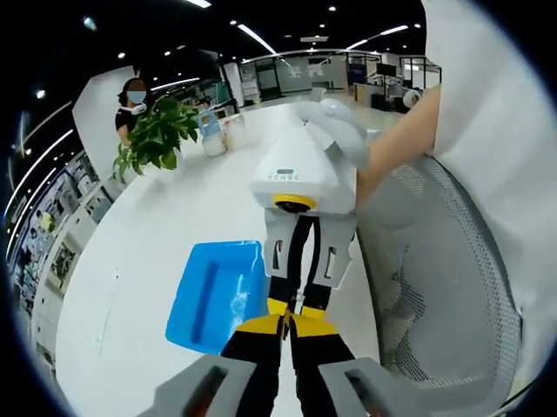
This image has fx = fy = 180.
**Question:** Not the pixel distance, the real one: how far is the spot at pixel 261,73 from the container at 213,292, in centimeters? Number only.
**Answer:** 623.9

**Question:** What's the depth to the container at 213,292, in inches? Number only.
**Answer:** 10.5

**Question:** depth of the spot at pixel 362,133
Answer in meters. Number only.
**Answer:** 0.092

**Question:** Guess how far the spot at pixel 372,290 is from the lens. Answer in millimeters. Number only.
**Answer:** 263

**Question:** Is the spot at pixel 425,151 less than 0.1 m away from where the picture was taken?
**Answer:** No.

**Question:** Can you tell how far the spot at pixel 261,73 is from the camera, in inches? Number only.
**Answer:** 165.2

